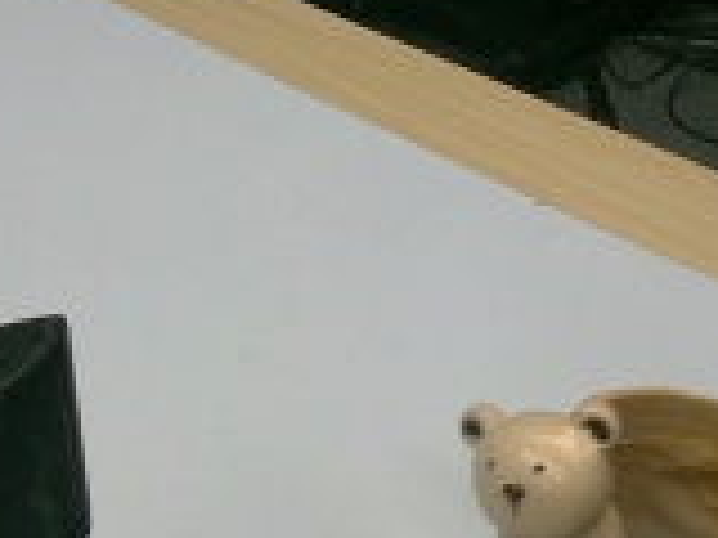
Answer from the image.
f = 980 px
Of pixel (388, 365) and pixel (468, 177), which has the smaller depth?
pixel (388, 365)
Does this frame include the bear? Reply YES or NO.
YES
